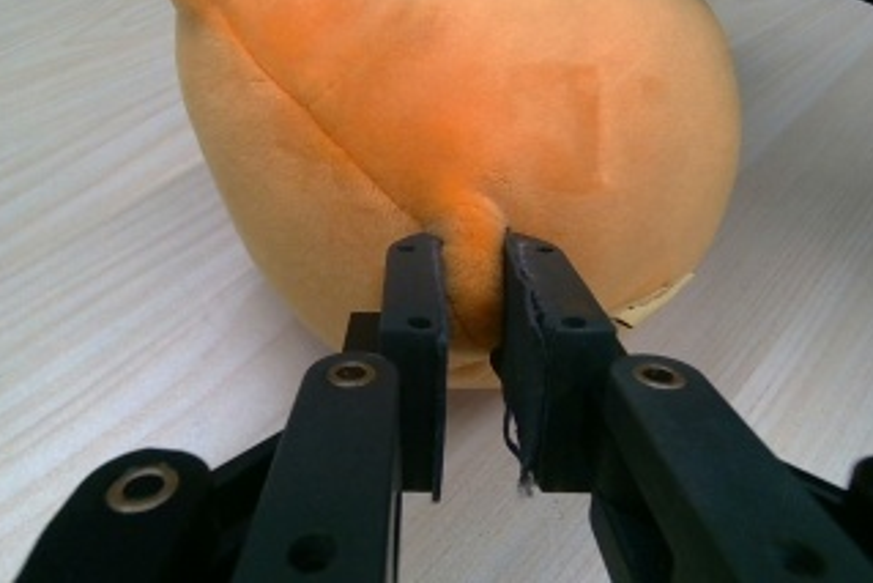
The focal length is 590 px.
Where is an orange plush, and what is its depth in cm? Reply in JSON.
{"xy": [455, 83], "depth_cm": 10.1}
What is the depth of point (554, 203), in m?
0.105
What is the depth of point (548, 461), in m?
0.081
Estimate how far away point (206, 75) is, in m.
0.108
